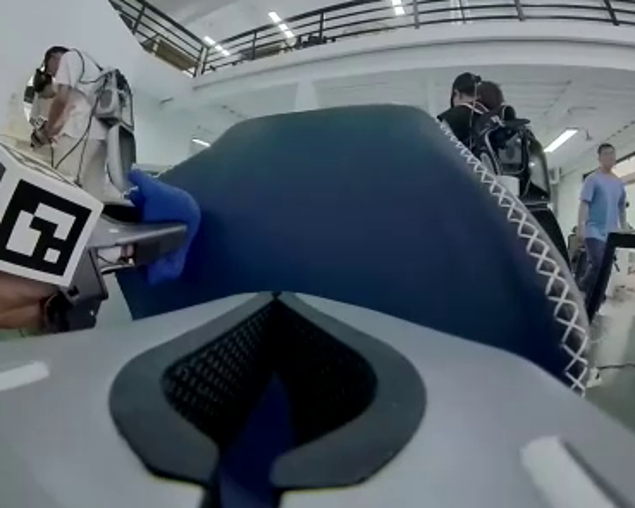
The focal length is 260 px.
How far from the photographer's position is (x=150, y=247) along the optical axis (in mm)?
215

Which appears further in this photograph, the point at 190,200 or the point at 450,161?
the point at 190,200

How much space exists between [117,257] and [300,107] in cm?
326.0

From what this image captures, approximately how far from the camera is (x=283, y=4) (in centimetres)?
428.9

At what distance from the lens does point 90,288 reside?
0.524 feet

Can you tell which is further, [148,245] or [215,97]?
[215,97]

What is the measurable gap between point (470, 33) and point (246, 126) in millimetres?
3114

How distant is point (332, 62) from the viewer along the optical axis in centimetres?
260.6

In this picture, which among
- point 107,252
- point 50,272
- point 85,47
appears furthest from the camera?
point 85,47

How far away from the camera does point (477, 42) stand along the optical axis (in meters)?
1.93

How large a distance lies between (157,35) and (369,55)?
12.301ft

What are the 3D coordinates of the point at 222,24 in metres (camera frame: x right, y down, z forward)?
(-2.565, -6.228, 5.007)

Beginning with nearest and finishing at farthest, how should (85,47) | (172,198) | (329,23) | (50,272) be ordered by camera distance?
(50,272), (172,198), (85,47), (329,23)

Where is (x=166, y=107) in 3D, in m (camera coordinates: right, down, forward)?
(-3.262, -2.984, 4.341)

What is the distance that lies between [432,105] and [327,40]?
1.84 metres

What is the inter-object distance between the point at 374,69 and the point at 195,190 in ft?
9.96

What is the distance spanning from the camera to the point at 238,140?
0.28 meters

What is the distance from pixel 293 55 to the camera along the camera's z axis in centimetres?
274.7

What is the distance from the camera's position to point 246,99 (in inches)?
139.80

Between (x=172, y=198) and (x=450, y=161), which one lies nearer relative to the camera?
(x=450, y=161)

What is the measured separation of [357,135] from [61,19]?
2.70 m

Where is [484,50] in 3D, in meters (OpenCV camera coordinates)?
(1.838, -1.918, 1.933)

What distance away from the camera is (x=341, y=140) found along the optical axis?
0.22 meters
